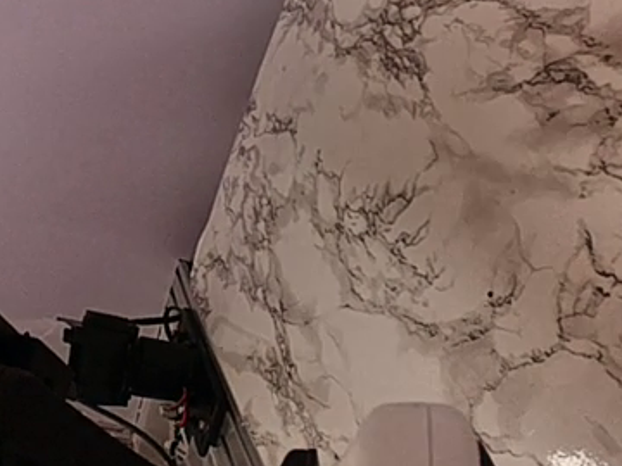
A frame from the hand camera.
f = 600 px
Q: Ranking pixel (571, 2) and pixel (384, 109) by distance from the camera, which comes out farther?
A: Pixel (384, 109)
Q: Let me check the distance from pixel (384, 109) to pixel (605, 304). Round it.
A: 22 cm
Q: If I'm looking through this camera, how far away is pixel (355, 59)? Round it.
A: 44 cm
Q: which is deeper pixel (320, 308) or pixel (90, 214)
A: Pixel (90, 214)
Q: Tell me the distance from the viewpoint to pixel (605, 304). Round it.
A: 20 cm
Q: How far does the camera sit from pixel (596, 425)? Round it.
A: 19 cm
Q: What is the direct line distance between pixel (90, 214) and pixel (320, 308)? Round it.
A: 43 cm
